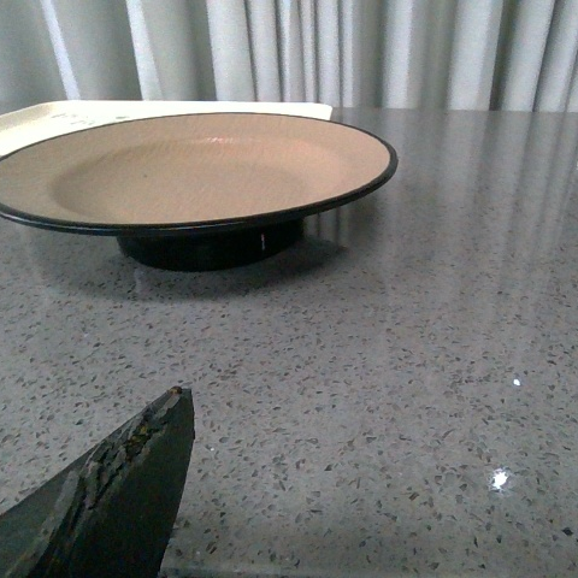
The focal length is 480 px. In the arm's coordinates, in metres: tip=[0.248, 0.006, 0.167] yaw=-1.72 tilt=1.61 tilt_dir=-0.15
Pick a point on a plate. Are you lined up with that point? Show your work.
Plate: pixel (188, 176)
Going straight down, the gripper lands at: (374, 554)
Gap right in the picture ≈ -0.113 m
Gap up in the picture ≈ 0.254 m
Picture right, in the arm's axes = (cos(yaw), sin(yaw)) = (cos(-1.72), sin(-1.72)) = (-0.149, -0.989)
Picture up, in the arm's axes = (-sin(yaw), cos(yaw)) = (0.989, -0.149)
Move = gap right × picture right + gap up × picture up = -0.113 × (-0.149, -0.989) + 0.254 × (0.989, -0.149) = (0.268, 0.074) m
Target = tip + move = (0.248, 0.006) + (0.268, 0.074) = (0.516, 0.080) m
Length of the move = √(0.268² + 0.074²) = 0.278 m
Lined up (within 0.02 m)? 0.278 ≥ 0.02, so no
